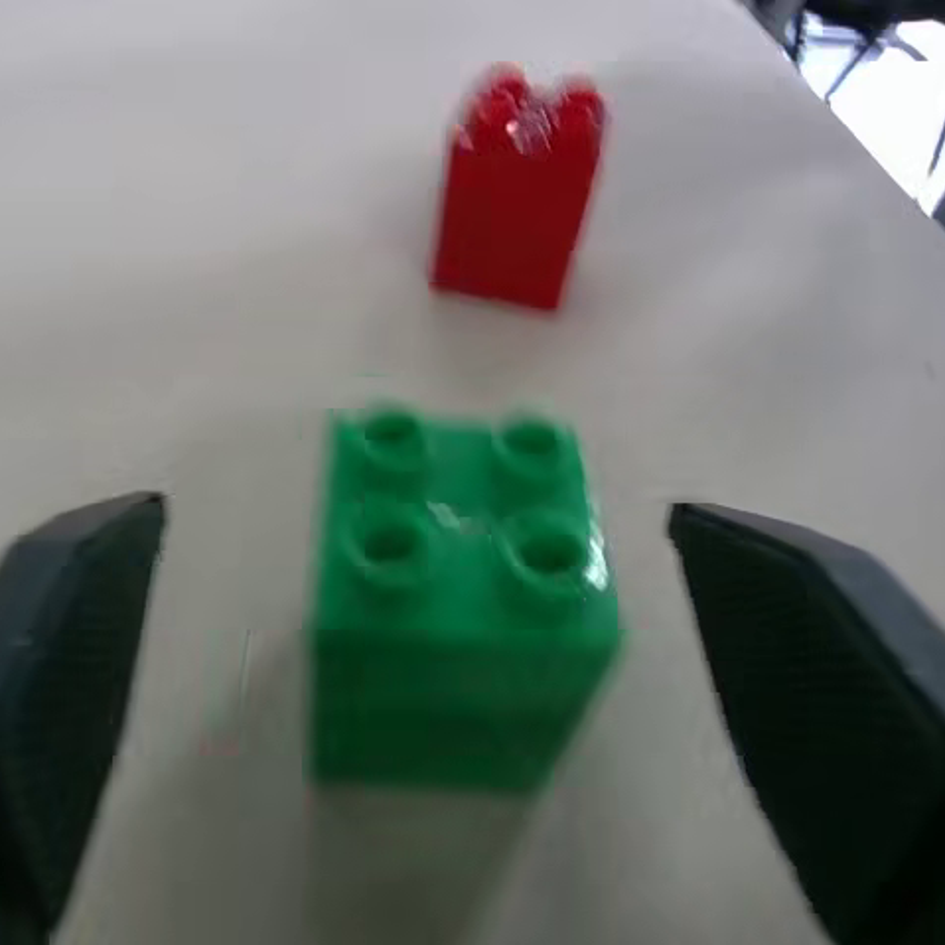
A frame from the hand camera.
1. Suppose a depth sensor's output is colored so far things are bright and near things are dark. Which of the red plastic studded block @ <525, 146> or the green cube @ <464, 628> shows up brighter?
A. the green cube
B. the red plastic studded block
B.
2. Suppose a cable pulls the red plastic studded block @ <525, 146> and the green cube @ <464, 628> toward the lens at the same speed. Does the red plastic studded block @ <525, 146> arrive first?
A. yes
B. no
B.
